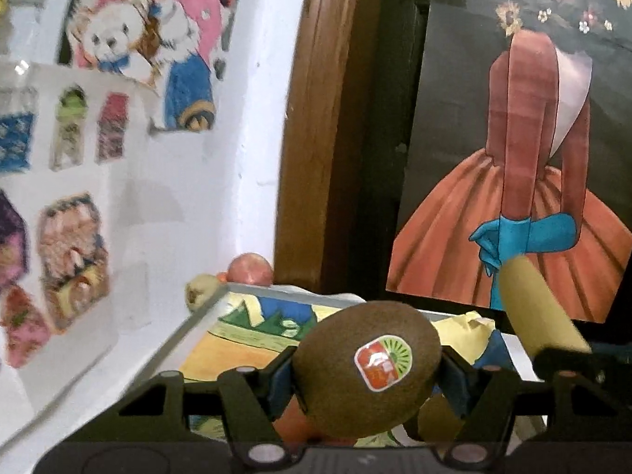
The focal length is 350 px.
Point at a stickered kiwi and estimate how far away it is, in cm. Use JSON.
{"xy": [366, 365], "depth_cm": 12.0}
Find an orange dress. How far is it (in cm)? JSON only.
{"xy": [508, 178], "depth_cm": 66.1}
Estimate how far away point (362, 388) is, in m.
0.118
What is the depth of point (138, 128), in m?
0.259
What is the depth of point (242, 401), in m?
0.083
